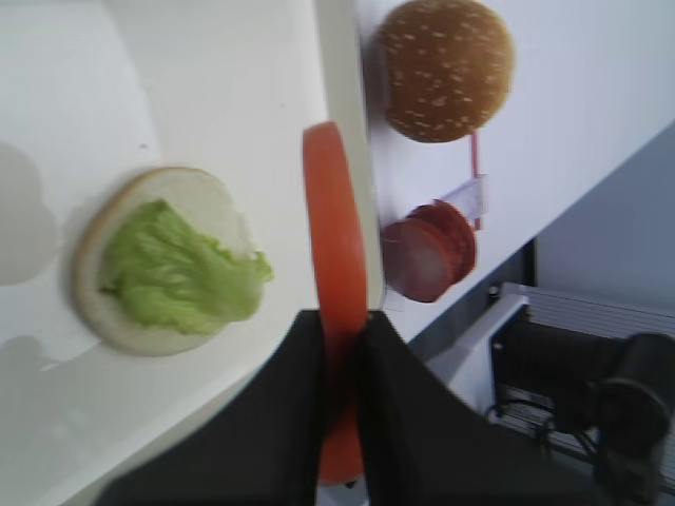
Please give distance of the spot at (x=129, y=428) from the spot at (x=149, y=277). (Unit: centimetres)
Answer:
8.3
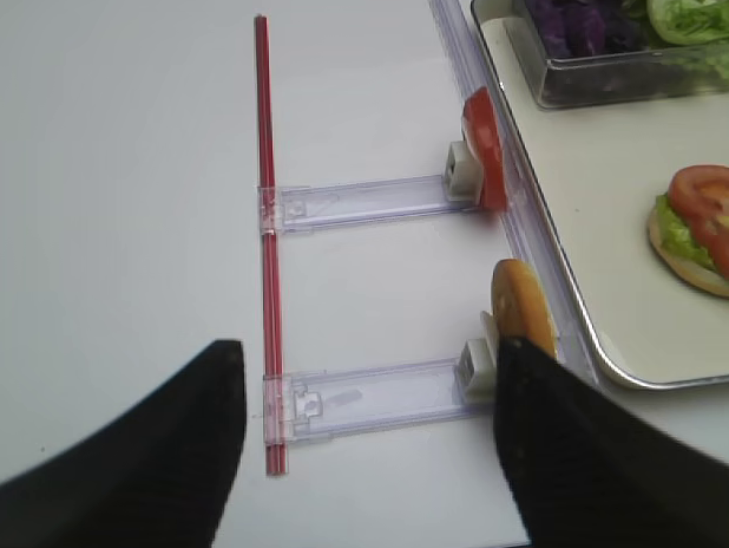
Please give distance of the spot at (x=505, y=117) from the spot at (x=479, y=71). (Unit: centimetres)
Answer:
6.2
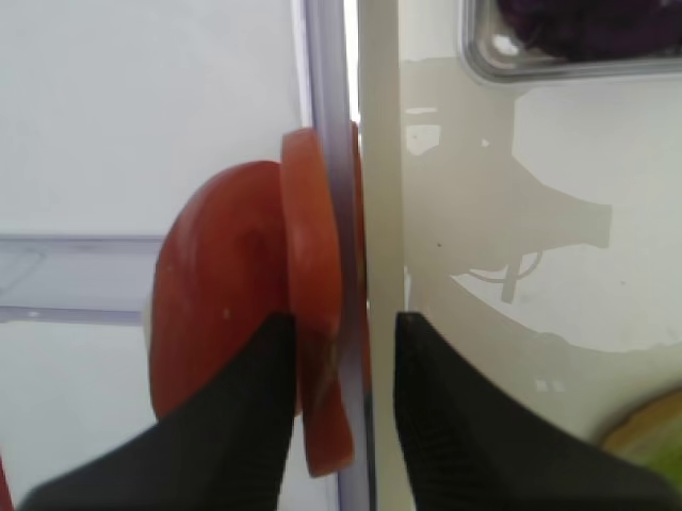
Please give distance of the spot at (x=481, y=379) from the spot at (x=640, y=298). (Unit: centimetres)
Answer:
9.7
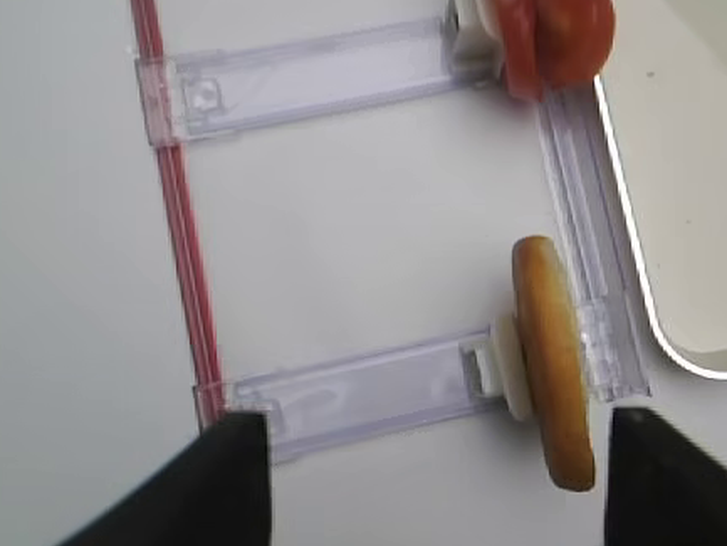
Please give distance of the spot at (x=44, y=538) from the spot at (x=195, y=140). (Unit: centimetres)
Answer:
17.5
